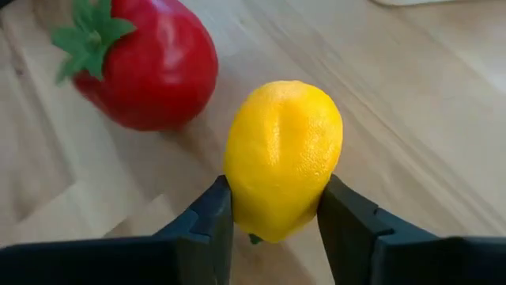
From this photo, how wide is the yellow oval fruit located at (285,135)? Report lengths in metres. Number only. 0.040
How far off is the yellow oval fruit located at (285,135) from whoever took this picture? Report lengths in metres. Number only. 0.088
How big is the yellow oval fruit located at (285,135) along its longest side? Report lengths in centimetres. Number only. 6.0
